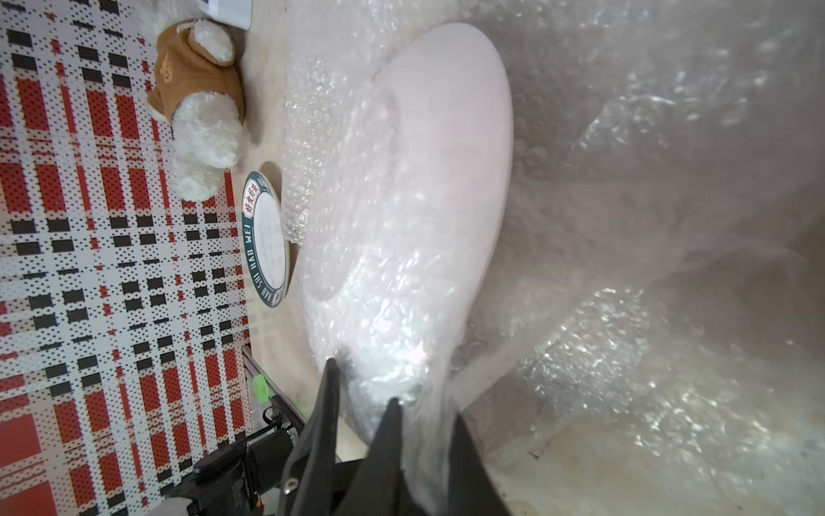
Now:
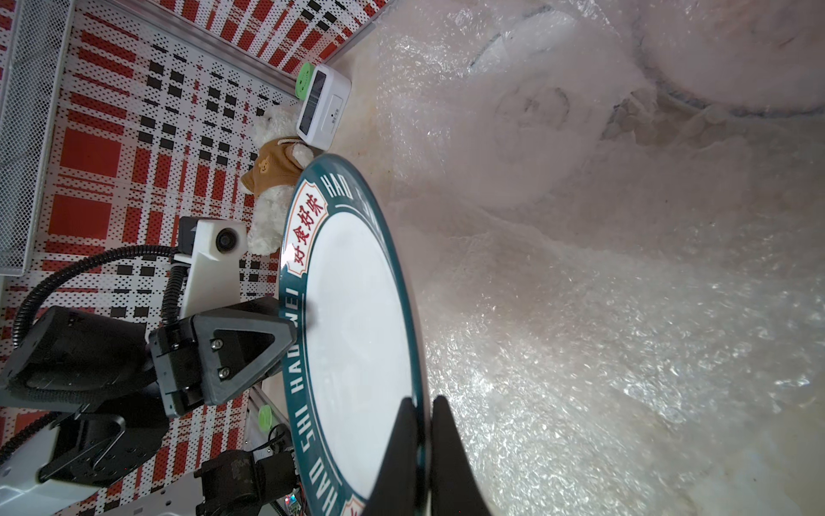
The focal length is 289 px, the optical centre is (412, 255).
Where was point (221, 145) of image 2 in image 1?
[112, 57]
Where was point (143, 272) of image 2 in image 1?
[58, 248]
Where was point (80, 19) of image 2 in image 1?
out of view
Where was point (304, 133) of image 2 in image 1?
[206, 3]
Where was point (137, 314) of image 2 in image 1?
[68, 299]
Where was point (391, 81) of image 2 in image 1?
out of view
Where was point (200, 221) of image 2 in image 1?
moved
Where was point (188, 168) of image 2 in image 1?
[72, 97]
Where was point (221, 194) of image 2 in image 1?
[136, 130]
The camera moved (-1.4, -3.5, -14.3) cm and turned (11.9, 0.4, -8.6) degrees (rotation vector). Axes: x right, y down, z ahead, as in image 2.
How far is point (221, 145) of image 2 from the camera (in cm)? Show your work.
Match in image 1: (112, 57)
Lens distortion: small, but non-square pixels can throw off triangulation
Estimated depth ≈ 70.3 cm
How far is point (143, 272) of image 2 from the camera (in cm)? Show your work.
Match in image 1: (58, 248)
Lens distortion: small
With the camera's turn undone = (58, 248) rotated by (-11.9, -0.4, 8.6) degrees = (54, 255)
Parallax in x = 54 − 143 = -89 px
Pixels from centre = 54 − 412 = -358 px
Depth = (focal length × move right − pixels from centre × move ahead) / parallax = (289 × (-1.4) − (-358) × (-14.3)) / (-89) = (-404.6 − 5119.4) / (-89) = -5524 / (-89) = 62.1 cm
